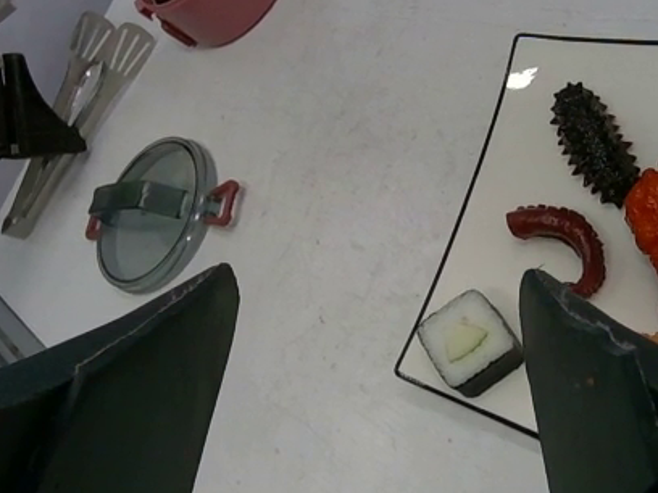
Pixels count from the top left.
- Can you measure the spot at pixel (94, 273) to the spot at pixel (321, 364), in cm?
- About 31.2 cm.
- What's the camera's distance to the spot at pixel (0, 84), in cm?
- The camera is 60.6 cm from the spot at pixel (0, 84).
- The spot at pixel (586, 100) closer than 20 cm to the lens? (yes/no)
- no
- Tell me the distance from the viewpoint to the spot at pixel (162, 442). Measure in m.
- That's 0.111 m.
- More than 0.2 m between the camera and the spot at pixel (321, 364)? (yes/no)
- yes
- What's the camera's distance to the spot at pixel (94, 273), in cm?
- It's roughly 63.3 cm from the lens.
